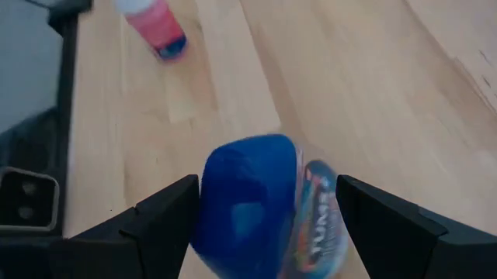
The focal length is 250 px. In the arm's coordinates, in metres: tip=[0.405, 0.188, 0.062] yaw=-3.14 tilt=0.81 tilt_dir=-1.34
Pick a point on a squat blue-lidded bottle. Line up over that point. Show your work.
Squat blue-lidded bottle: pixel (256, 205)
Where the gripper would land: (270, 183)
Gap right in the image ≈ -0.003 m
Gap up in the image ≈ -0.012 m
Image right, in the arm's axes = (cos(yaw), sin(yaw)) = (cos(-3.14), sin(-3.14)) = (-1.000, -0.002)
Image up, in the arm's axes = (-sin(yaw), cos(yaw)) = (0.002, -1.000)
Move = gap right × image right + gap up × image up = -0.003 × (-1.000, -0.002) + (-0.012) × (0.002, -1.000) = (0.003, 0.012) m
New position = tip + move = (0.405, 0.188) + (0.003, 0.012) = (0.408, 0.200) m
Distance to move = √(0.003² + 0.012²) = 0.012 m
Lined up before the move (within 0.02 m)? 0.012 < 0.02, so yes
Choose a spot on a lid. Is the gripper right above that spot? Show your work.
Lid: pixel (232, 193)
Where the gripper would land: (270, 183)
Gap right in the image ≈ -0.011 m
Gap up in the image ≈ -0.008 m
Image right, in the arm's axes = (cos(yaw), sin(yaw)) = (cos(-3.14), sin(-3.14)) = (-1.000, -0.002)
Image up, in the arm's axes = (-sin(yaw), cos(yaw)) = (0.002, -1.000)
Move = gap right × image right + gap up × image up = -0.011 × (-1.000, -0.002) + (-0.008) × (0.002, -1.000) = (0.011, 0.008) m
New position = tip + move = (0.405, 0.188) + (0.011, 0.008) = (0.416, 0.196) m
Distance to move = √(0.011² + 0.008²) = 0.014 m
Lined up (within 0.02 m)? 0.014 < 0.02, so yes
